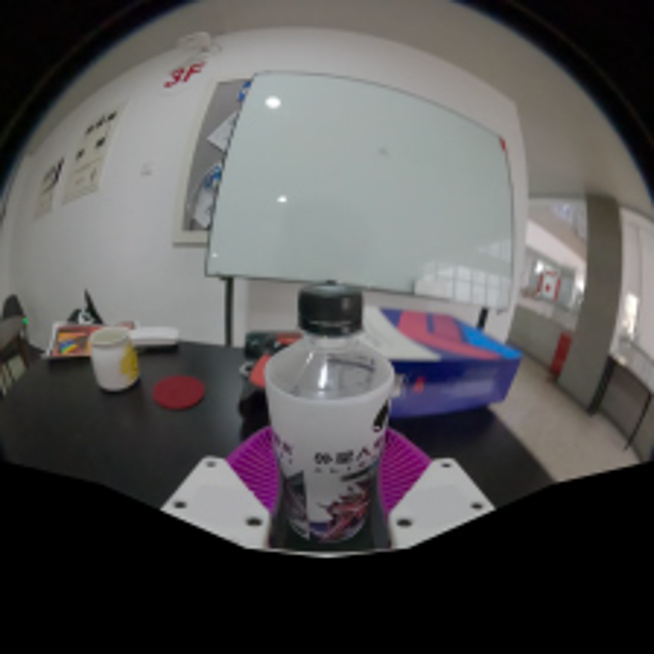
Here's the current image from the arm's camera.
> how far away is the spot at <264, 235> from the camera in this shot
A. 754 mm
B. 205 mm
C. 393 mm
A. 754 mm
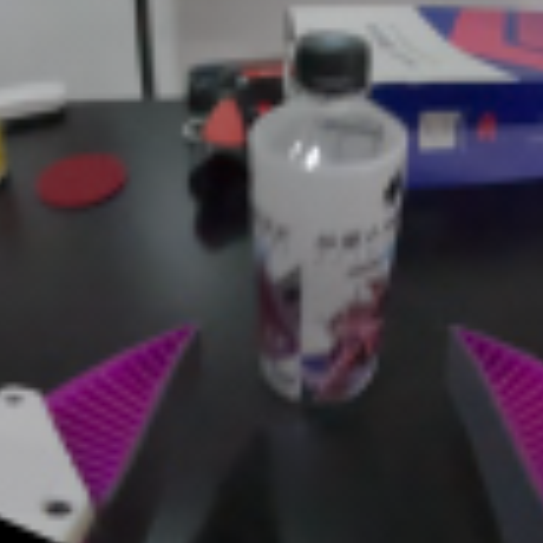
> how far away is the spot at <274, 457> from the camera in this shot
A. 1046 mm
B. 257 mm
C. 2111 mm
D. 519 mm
B. 257 mm
